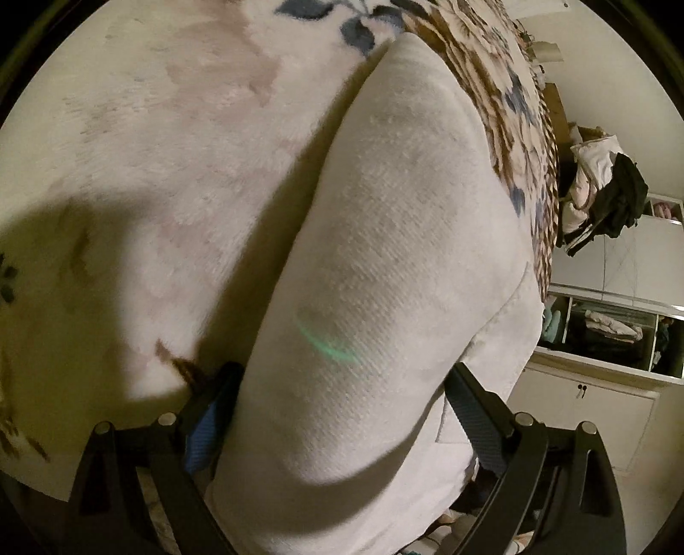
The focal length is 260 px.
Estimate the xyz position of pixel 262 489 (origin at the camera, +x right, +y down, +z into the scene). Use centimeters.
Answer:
(-3.0, 7.3, 7.1)

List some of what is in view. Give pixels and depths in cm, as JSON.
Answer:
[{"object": "white pants", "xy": [385, 256], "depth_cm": 7.3}, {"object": "floral fleece blanket", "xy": [171, 150], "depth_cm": 5.7}]

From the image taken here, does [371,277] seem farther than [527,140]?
No

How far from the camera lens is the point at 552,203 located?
0.334 meters

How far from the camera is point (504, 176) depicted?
16.9cm

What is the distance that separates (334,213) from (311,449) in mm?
74

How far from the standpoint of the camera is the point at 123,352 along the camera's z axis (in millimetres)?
66

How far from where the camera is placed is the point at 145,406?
0.238 ft

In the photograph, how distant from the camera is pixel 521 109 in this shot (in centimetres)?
20.9

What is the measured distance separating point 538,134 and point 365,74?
36.8 cm

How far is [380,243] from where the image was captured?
73 mm

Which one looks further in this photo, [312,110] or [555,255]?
[555,255]

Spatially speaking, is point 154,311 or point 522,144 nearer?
point 154,311

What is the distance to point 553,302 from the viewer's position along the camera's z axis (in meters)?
1.713

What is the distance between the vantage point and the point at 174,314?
2.92 inches

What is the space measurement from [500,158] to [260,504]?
0.851 feet

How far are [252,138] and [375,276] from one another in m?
0.059

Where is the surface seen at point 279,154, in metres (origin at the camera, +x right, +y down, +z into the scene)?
(-0.022, -0.045, 0.077)
